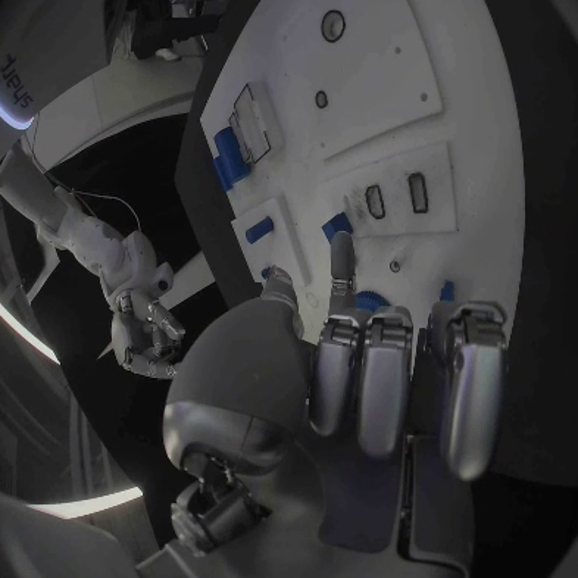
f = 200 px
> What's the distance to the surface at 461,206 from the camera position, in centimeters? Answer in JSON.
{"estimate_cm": 10.4}
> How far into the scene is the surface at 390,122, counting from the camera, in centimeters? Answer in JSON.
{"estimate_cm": 10.8}
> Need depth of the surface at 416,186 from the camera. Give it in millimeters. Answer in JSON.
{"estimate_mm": 116}
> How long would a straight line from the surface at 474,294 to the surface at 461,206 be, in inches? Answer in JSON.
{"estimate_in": 2.4}
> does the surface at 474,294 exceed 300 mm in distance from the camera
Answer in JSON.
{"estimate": false}
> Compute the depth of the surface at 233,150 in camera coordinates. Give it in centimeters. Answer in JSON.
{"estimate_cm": 22.9}
